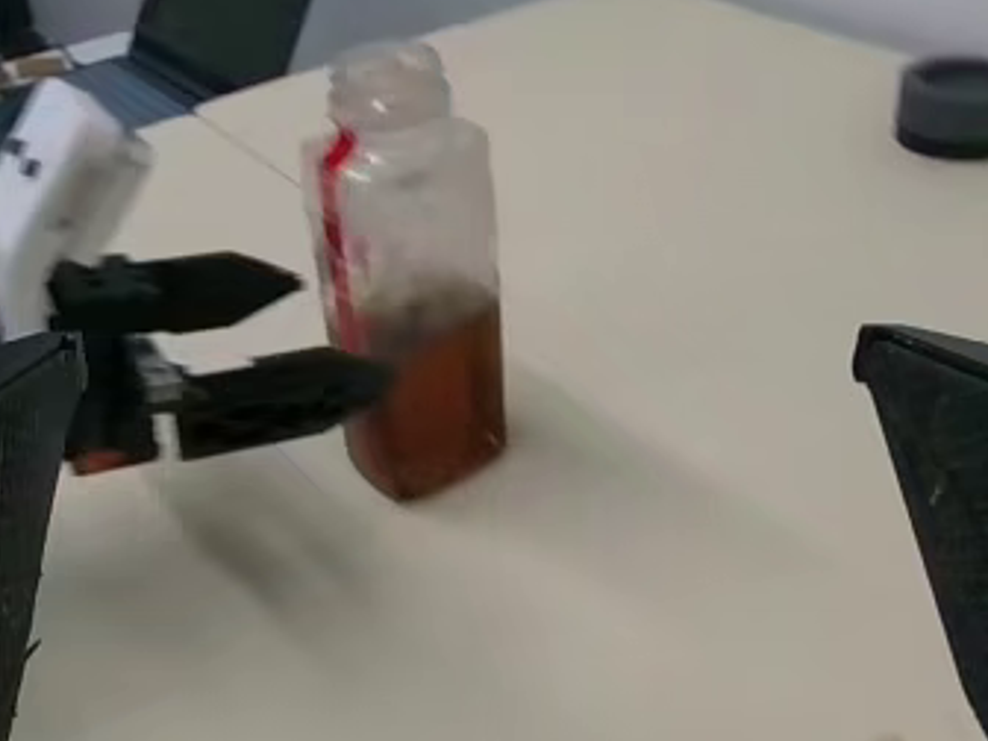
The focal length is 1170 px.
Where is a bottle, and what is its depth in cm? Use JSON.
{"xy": [401, 183], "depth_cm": 34.7}
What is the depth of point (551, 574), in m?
0.372
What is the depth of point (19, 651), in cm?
8.5
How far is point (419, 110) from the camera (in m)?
0.351
